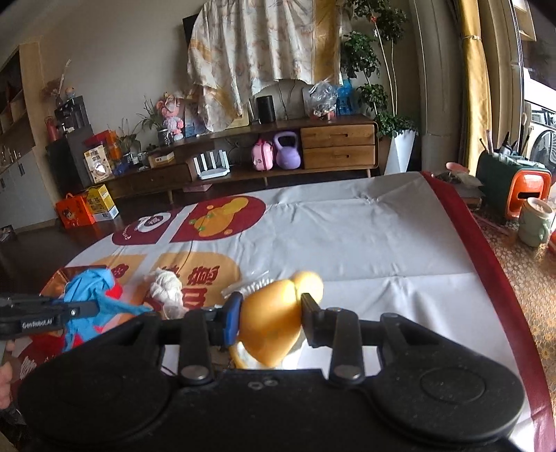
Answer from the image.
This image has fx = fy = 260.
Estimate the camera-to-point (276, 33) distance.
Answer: 4.6ft or so.
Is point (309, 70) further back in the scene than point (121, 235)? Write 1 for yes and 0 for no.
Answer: 1
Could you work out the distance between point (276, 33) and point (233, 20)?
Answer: It's about 1.1ft.
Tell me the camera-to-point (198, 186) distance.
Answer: Depth: 6.8ft.
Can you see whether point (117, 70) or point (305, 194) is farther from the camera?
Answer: Point (117, 70), I'd say.
